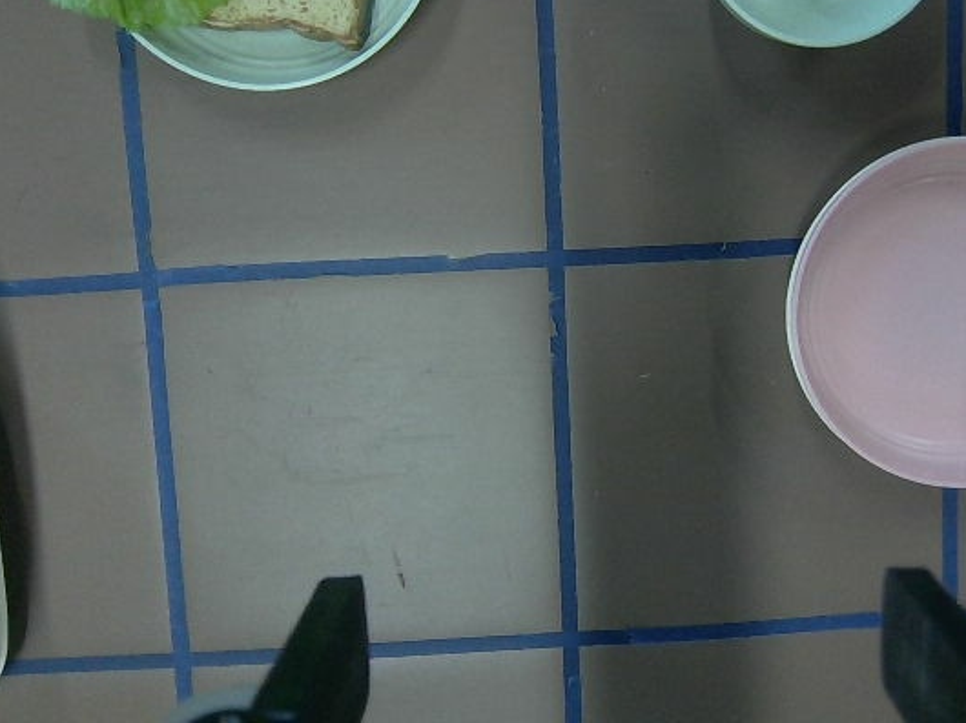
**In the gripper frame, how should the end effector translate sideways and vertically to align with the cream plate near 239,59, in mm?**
192 mm left / 151 mm up

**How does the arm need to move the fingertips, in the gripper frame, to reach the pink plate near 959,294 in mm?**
228 mm right / 15 mm up / 352 mm forward

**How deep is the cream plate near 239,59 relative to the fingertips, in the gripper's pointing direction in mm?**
335 mm

